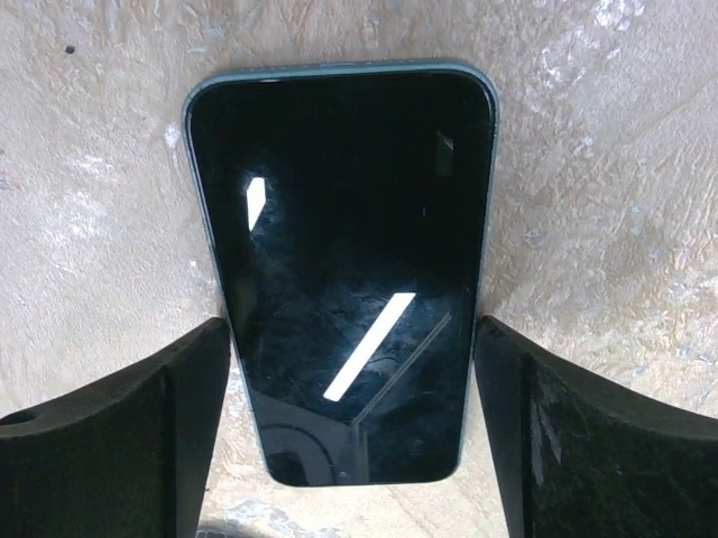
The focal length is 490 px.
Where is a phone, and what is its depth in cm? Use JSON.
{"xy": [342, 148], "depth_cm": 11.5}
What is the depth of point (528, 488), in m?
0.10
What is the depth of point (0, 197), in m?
0.13
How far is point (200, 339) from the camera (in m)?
0.12
